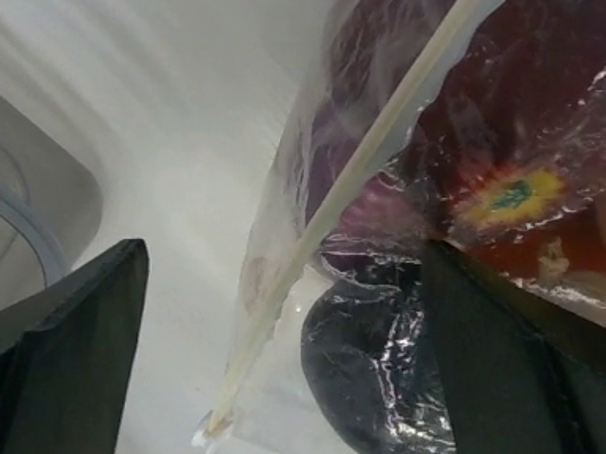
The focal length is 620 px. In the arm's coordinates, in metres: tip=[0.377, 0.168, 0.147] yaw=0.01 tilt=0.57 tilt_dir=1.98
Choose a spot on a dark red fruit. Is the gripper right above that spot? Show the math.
Dark red fruit: pixel (521, 75)
Going straight down, the gripper lands at: (362, 114)
Offset right in the picture ≈ 0.050 m
Offset up in the picture ≈ 0.043 m
Picture right, in the arm's axes = (cos(yaw), sin(yaw)) = (cos(0.01), sin(0.01)) = (1.000, 0.010)
Picture up, in the arm's axes = (-sin(yaw), cos(yaw)) = (-0.010, 1.000)
Move = offset right × picture right + offset up × picture up = 0.050 × (1.000, 0.010) + 0.043 × (-0.010, 1.000) = (0.050, 0.043) m
Goal = tip + move = (0.377, 0.168) + (0.050, 0.043) = (0.427, 0.211) m
Distance to move = √(0.050² + 0.043²) = 0.066 m
Lined up (within 0.02 m)? 0.066 ≥ 0.02, so no
